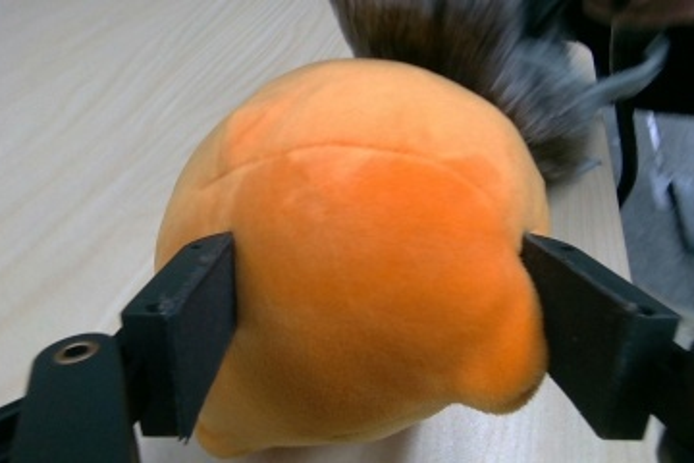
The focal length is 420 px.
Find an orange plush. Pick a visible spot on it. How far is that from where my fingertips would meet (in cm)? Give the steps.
Where the fingertips would meet: at (375, 255), depth ≈ 11.2 cm
Orange plush: at (363, 176), depth ≈ 8.0 cm
Forward = object depth - fingertip depth = 8.0 - 11.2 = -3.2 cm
Right of the fingertips ≈ -0.5 cm
Down from the fingertips ≈ -1.7 cm
Straight-line distance = sqrt(forward^2 + right^2 + down^2) = sqrt((-3.2)^2 + (-0.5)^2 + (-1.7)^2) = 3.7 cm
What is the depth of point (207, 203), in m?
0.093
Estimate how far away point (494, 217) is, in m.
0.082
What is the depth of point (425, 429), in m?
0.157
